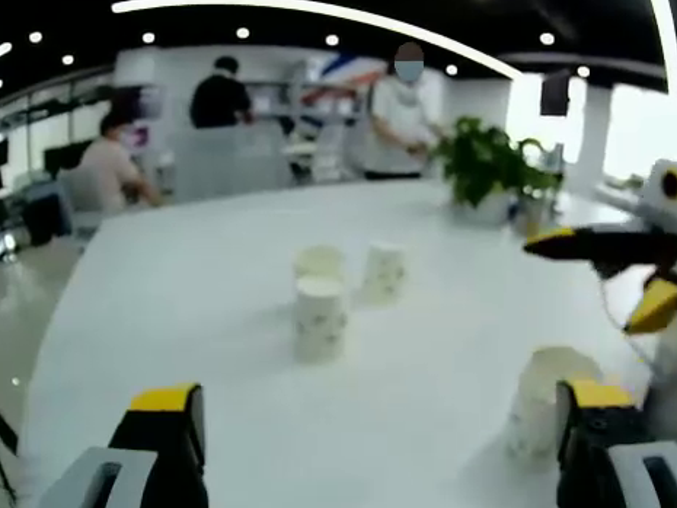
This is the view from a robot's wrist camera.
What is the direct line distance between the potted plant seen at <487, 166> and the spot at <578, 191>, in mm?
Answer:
5037 millimeters
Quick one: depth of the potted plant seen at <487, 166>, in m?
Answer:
0.730 meters
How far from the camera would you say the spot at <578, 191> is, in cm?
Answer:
406.2 centimeters
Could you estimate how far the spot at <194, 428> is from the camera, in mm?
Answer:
89 millimeters
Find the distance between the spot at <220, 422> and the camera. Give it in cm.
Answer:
24.8 centimeters
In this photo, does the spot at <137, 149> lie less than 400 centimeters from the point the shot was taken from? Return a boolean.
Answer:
True
